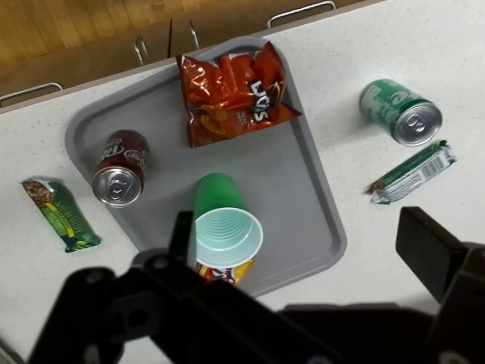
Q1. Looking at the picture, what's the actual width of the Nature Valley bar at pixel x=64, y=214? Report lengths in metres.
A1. 0.045 metres.

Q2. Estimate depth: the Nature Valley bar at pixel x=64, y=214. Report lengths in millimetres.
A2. 523 millimetres.

